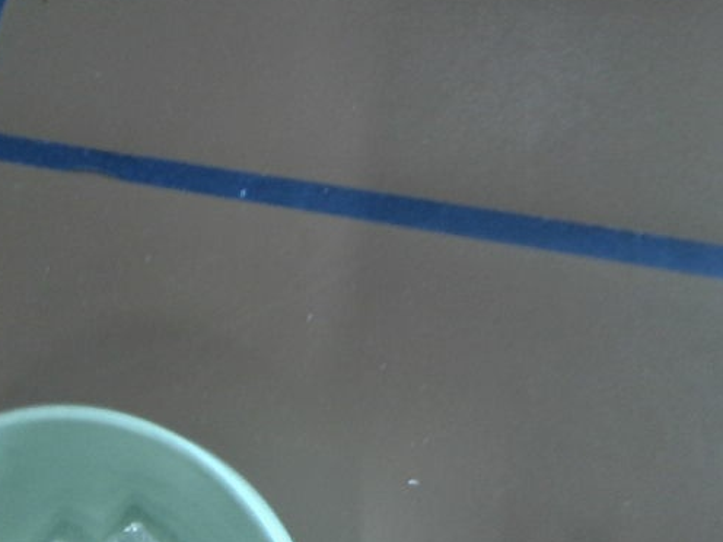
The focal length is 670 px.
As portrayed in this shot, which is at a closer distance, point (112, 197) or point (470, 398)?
point (470, 398)

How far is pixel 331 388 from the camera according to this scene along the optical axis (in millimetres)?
212

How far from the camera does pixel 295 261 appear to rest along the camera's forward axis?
8.69 inches

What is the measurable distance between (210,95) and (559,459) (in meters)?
0.165

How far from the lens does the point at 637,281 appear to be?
206 millimetres

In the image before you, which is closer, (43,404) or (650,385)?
(650,385)

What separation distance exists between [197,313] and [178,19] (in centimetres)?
10.7

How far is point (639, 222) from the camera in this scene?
209mm

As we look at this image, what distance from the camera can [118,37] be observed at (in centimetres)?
24.4

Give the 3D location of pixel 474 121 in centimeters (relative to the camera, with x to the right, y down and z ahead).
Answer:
(3.7, -4.9, 22.1)

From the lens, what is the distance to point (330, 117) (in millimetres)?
228

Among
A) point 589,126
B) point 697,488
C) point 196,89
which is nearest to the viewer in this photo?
point 697,488

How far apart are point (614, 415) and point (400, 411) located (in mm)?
63

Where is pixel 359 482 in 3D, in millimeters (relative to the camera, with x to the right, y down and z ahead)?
(-1, 65, 206)

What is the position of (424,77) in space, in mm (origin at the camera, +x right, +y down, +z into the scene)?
(21, -64, 226)

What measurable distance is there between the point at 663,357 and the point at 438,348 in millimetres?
67

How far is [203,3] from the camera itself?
0.793ft

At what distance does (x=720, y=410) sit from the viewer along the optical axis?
0.196 metres

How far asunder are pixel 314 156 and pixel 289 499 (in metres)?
0.111

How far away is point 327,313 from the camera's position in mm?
216

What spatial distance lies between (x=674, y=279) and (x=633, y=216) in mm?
22

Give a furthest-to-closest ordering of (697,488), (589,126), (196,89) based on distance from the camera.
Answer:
(196,89), (589,126), (697,488)

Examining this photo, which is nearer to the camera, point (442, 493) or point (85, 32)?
point (442, 493)
